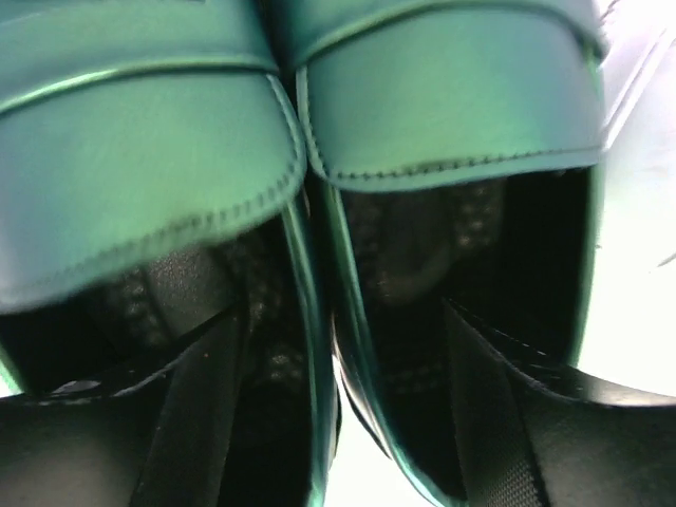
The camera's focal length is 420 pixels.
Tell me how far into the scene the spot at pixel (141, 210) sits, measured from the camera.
6.8 centimetres

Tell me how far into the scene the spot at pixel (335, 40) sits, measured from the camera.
8.1 centimetres

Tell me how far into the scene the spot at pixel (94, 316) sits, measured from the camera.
13.7 centimetres

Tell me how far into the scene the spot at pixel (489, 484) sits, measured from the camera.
8.8 centimetres

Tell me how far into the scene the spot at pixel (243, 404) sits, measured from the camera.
15.1 centimetres

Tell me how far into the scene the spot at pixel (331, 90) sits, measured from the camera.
8.4 centimetres

